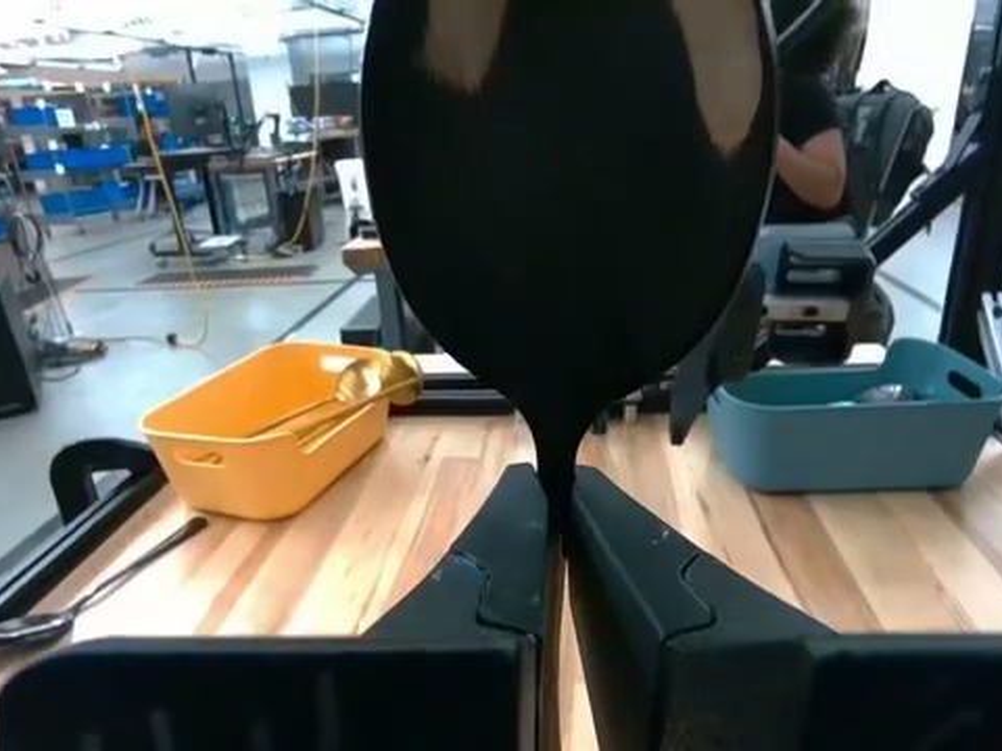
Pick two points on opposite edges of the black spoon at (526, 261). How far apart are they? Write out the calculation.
Real span ≈ 4.8 cm
Edges: (389, 261), (744, 261)
Apparent span = 744 - 389 = 355 px
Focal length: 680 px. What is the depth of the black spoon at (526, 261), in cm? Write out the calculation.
Depth = focal length * real span / apparent span = 680 * 4.8 / 355 = 9.2 cm
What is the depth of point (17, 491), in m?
2.38
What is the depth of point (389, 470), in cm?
60.4
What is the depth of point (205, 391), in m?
0.60
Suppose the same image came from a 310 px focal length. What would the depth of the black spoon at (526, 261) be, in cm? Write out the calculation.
Depth = focal length * real span / apparent span = 310 * 4.8 / 355 = 4.2 cm
